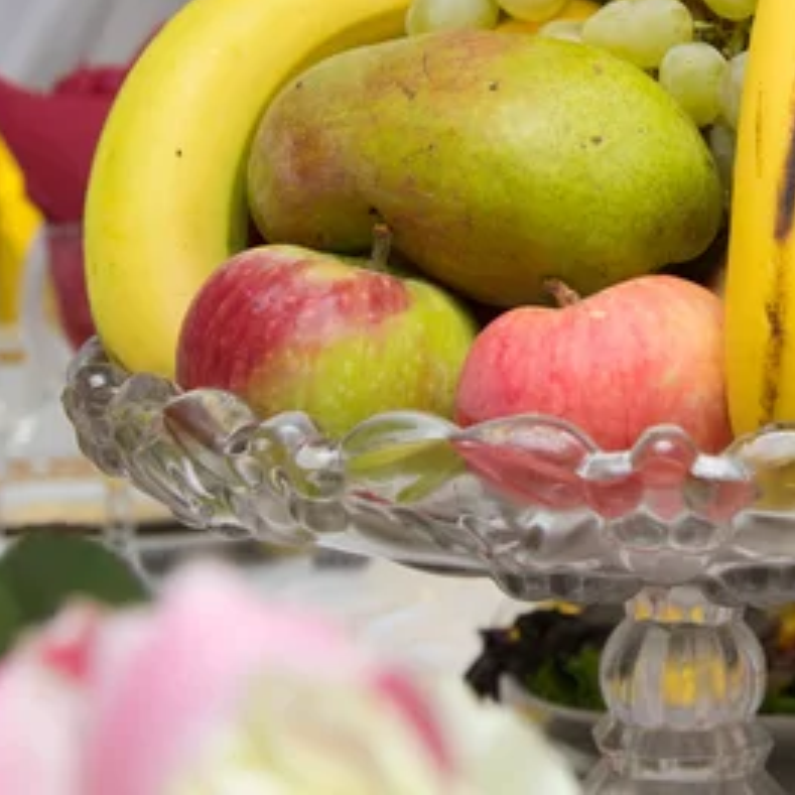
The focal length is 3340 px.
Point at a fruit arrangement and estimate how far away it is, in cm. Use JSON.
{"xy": [684, 143], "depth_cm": 86.7}
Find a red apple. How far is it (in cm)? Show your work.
Position in the image: (324, 337)
Endpoints: (185, 321), (467, 352)
Apparent size = √((467 − 185)² + (352 − 321)²) = 284 px
Physical size ≈ 7.1 cm
Depth = focal length × physical size ÷ apparent size = 3340 × 7.1 ÷ 284 = 83.5 cm
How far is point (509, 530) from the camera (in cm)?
77.6
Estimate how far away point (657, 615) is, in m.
0.852
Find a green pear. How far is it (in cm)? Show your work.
Position in the image: (485, 164)
Endpoints: (255, 140), (720, 188)
Apparent size = √((720 − 255)² + (188 − 140)²) = 467 px
Physical size ≈ 12.0 cm
Depth = focal length × physical size ÷ apparent size = 3340 × 12.0 ÷ 467 = 85.8 cm
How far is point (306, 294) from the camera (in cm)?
83.6
